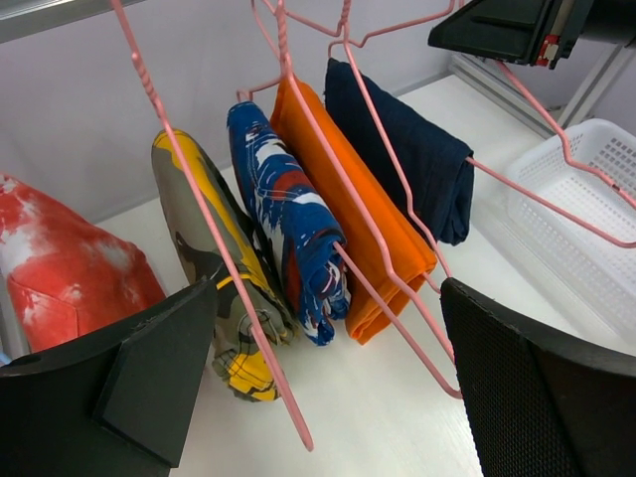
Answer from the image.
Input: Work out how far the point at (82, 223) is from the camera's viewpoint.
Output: ~40.2 cm.
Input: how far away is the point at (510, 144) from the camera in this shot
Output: ~80.2 cm.
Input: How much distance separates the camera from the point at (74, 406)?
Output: ~6.8 cm.
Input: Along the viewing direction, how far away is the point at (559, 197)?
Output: ~72.5 cm.
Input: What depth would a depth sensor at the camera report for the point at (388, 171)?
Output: ~45.6 cm.
